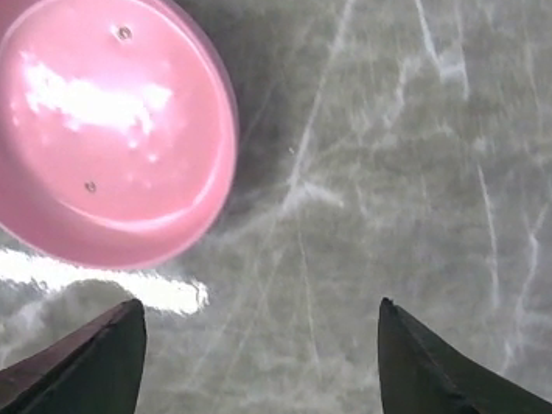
Q1. How far off is the lid @ <89, 111> from whoever took this picture? [centimeters]
A1. 24

Q2. Tell me the distance from the viewpoint to the spot at pixel <170, 38>. [centimeters]
A2. 22

Q3. Estimate the camera's range to the spot at pixel <310, 347>. [centimeters]
A3. 25

Q4. How far is the spot at pixel <377, 123> from where the picture was taken? [centimeters]
A4. 23

Q5. So how far away from us is the spot at pixel <485, 75> in this picture? [centimeters]
A5. 22

